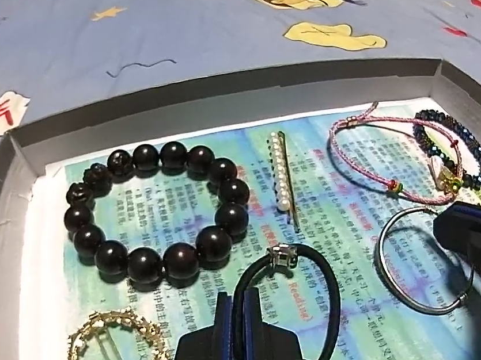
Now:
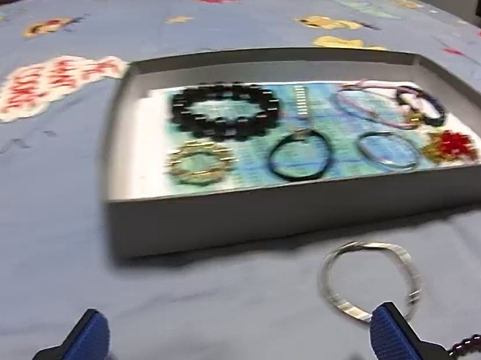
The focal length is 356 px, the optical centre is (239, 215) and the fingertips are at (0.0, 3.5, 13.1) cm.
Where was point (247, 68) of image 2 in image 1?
[192, 108]
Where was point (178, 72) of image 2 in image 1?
[84, 132]
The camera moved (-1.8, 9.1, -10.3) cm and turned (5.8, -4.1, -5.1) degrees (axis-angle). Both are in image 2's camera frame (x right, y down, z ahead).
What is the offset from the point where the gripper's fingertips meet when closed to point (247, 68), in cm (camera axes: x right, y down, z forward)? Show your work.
Same point in image 1: (192, 108)
Lens distortion: too large to triangulate
Estimated depth ~ 29.8 cm
Right of the camera ~ 0.8 cm
Down from the camera ~ -13.1 cm
Offset = (right, down, depth) - fingertips = (0.8, -13.1, 29.8) - (0.0, 3.5, 13.1) = (0.8, -16.6, 16.7) cm
Would the fingertips close on that exact spot? no
